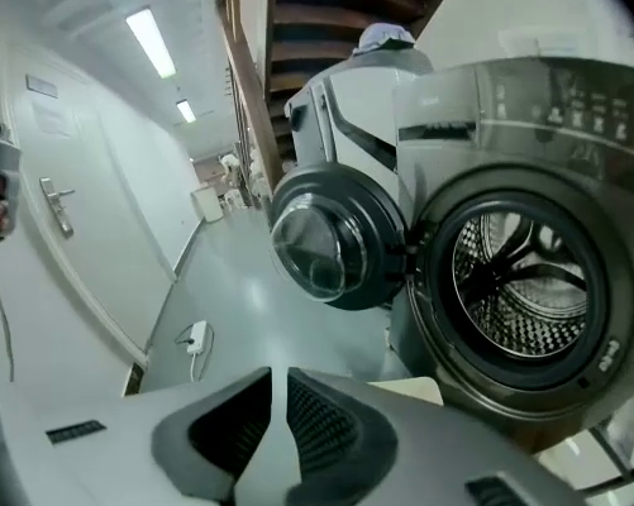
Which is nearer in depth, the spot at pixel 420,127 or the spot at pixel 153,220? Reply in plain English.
The spot at pixel 420,127 is nearer.
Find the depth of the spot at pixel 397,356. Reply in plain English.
Close to 0.691 meters.
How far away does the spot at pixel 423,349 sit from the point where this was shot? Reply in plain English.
0.514 meters or so.
